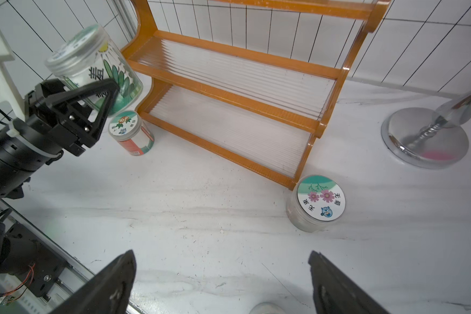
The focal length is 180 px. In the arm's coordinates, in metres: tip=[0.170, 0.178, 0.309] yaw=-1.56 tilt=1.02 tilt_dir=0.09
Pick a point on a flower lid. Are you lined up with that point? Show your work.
Flower lid: pixel (322, 200)
Going straight down, the gripper lands at: (240, 276)
Gap right in the picture ≈ 0.146 m
Gap up in the picture ≈ 0.101 m
Picture right, in the arm's axes = (cos(yaw), sin(yaw)) = (cos(-1.56), sin(-1.56)) = (0.011, -1.000)
Picture up, in the arm's axes = (-sin(yaw), cos(yaw)) = (1.000, 0.011)
Move = gap right × picture right + gap up × picture up = 0.146 × (0.011, -1.000) + 0.101 × (1.000, 0.011) = (0.103, -0.145) m
Target = tip + move = (0.170, 0.178) + (0.103, -0.145) = (0.273, 0.033) m
Length of the move = √(0.103² + (-0.145)²) = 0.178 m
Lined up (within 0.02 m)? 0.178 ≥ 0.02, so no
